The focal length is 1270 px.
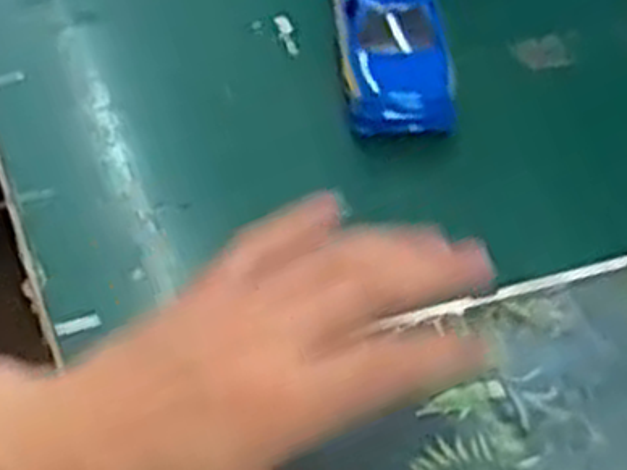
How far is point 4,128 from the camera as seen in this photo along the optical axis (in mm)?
627

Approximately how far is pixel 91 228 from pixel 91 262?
0.02m

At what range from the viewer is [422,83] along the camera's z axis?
2.011ft

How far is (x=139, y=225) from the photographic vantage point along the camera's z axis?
22.78 inches

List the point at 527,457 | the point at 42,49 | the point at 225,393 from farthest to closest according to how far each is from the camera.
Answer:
the point at 42,49, the point at 527,457, the point at 225,393

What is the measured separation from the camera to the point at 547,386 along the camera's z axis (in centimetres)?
51.4

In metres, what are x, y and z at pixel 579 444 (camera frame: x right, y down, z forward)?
(0.104, 0.083, 0.494)

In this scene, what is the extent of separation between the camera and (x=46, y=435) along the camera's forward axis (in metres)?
0.43

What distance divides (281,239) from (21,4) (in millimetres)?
285

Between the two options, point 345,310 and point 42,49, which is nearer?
point 345,310

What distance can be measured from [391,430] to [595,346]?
3.84 inches

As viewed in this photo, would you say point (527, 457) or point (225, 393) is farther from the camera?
point (527, 457)

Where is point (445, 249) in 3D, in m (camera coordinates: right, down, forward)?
(0.049, 0.005, 0.470)

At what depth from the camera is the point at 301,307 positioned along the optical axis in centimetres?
44.8

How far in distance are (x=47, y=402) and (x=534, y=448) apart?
0.609 ft

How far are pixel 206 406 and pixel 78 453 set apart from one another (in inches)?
1.74

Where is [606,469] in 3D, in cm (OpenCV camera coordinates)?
(11.3, 9.1, 48.6)

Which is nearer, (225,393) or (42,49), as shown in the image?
(225,393)

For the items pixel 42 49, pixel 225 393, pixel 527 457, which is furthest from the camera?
pixel 42 49

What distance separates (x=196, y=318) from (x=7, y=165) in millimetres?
192

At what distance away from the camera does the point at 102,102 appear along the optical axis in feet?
2.09

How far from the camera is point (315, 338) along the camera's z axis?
446 millimetres

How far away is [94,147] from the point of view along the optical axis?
614mm
